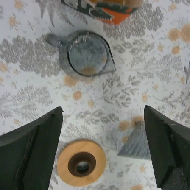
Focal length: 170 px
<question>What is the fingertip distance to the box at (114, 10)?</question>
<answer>Distance is 20 centimetres.</answer>
